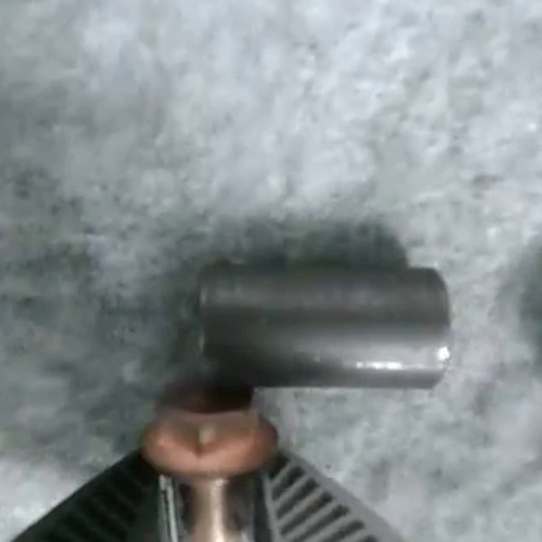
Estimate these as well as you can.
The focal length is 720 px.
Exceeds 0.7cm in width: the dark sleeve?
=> Yes.
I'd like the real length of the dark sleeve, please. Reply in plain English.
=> It comes to about 3.4cm.
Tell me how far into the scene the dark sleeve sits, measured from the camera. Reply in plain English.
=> I'd estimate 9.8cm.
